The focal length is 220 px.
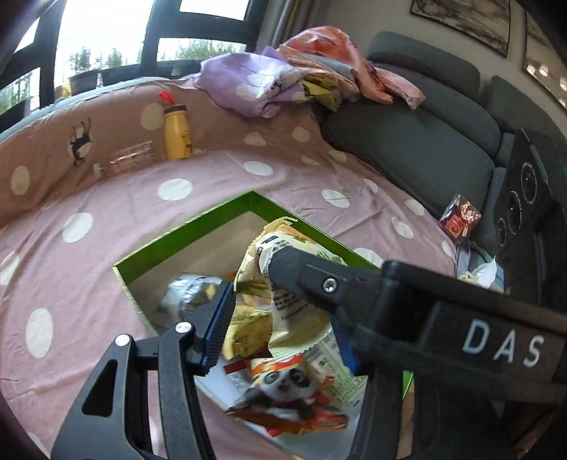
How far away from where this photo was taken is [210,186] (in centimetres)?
39.2

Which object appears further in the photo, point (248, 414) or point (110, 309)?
point (110, 309)

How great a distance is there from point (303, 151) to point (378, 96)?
0.364 meters

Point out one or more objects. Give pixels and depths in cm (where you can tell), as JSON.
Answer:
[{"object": "dark sofa", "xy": [425, 134], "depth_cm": 58.7}, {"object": "yellow bottle", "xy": [177, 131], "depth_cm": 43.7}, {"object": "pink polka-dot bedspread", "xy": [89, 219]}, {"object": "panda-print packet", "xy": [284, 386], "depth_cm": 10.9}, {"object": "box", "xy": [184, 226], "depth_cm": 21.8}, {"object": "red packet", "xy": [461, 219], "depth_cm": 47.4}]

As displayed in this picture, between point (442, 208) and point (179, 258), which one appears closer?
point (179, 258)

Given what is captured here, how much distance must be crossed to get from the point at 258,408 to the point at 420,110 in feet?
3.018

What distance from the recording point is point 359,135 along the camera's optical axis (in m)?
0.699

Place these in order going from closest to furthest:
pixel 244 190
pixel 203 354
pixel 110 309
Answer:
pixel 203 354
pixel 110 309
pixel 244 190

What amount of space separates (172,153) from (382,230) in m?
0.513

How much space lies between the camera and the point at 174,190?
0.364 meters

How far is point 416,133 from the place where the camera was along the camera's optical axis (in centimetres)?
60.1

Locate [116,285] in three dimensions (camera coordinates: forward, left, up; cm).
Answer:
(20.8, 21.0, -6.8)

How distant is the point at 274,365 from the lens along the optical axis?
5.27 inches

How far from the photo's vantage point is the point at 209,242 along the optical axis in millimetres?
268

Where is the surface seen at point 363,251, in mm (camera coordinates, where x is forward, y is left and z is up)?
(359, -138, -34)

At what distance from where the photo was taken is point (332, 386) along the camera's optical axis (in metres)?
0.161

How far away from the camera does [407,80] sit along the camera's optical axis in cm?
62.8

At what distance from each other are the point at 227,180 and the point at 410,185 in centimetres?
57.2
